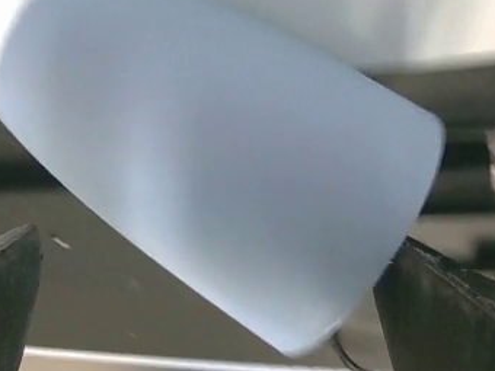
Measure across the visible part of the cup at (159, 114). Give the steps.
Actual span: about 10.4 cm
Edges: (11, 26), (394, 255)
Span in the image = sqrt((394 - 11)^2 + (255 - 26)^2) = 446 px
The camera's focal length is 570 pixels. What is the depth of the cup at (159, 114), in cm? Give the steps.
Distance from the camera = focal length * actual span / span in the image = 570 * 10.4 / 446 = 13.3 cm
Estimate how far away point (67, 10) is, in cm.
13.4
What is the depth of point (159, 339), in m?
0.298
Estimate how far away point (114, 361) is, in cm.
32.6
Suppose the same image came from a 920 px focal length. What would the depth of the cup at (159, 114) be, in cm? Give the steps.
Distance from the camera = focal length * actual span / span in the image = 920 * 10.4 / 446 = 21.5 cm
